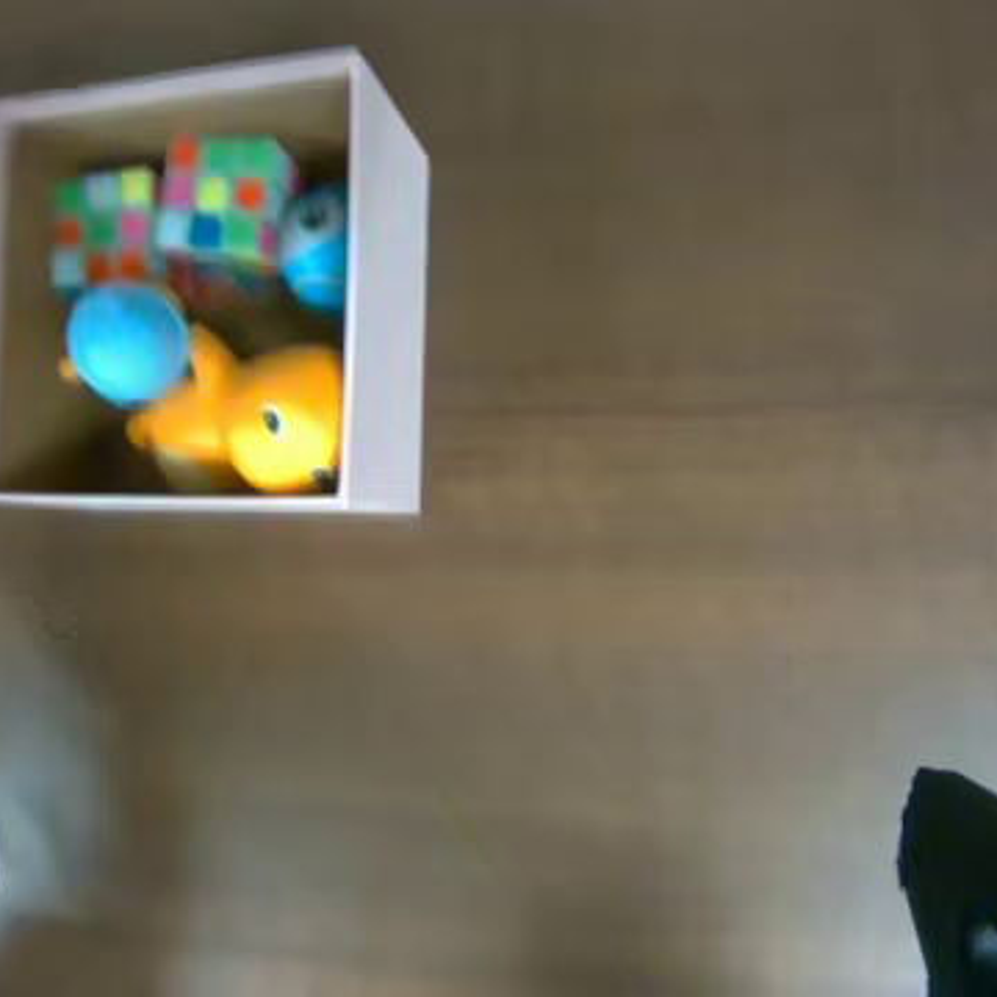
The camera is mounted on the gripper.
After a horizontal flip of this frame, like a selfie preview, where would the blue ball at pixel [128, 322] appear: right or left?
a. right
b. left
Answer: a
To move the blue ball farther from the middle of the picture, which way would it have to go, left or right?
a. right
b. left
Answer: b
